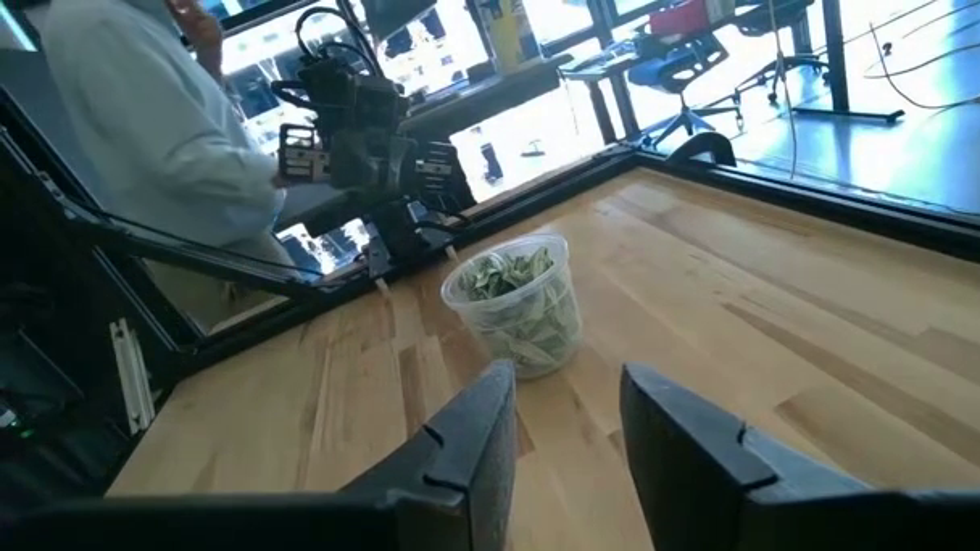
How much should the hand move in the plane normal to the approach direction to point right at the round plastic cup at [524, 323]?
Left: 0.8 cm, down: 10.2 cm.
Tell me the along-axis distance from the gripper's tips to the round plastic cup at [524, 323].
25.9 cm.
